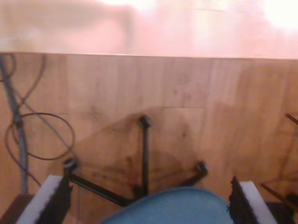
What's the distance from my viewpoint to the floor @ (153, 28)?
(a) 32.4 centimeters
(b) 64.5 centimeters
(c) 16.3 centimeters
(d) 128.1 centimeters
Answer: (a)
how far is it the floor @ (153, 28) to the point at (91, 25)
(a) 6.9 centimeters
(b) 4.6 centimeters
Answer: (a)
How far is the point at (262, 143) to the point at (185, 29)?
(a) 38.3 centimeters
(b) 97.7 centimeters
(c) 61.2 centimeters
Answer: (c)
What's the camera's distance to the point at (185, 29)?
(a) 140.7 centimeters
(b) 33.2 centimeters
(c) 68.3 centimeters
(d) 289.9 centimeters
Answer: (b)
How much distance lies between the point at (207, 88) and the point at (248, 96), point to point?
(a) 7.7 centimeters
(b) 5.0 centimeters
(c) 3.2 centimeters
(d) 12.0 centimeters
Answer: (d)
